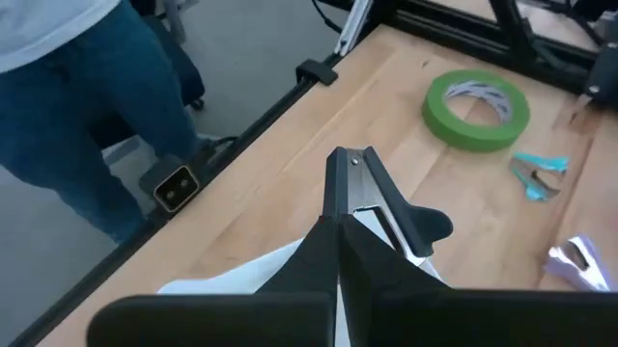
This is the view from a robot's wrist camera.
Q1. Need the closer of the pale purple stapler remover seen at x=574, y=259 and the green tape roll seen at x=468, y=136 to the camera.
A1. the pale purple stapler remover

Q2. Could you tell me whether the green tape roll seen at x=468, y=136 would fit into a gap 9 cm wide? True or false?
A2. false

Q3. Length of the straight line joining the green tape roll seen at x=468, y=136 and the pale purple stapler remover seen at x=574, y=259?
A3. 154 mm

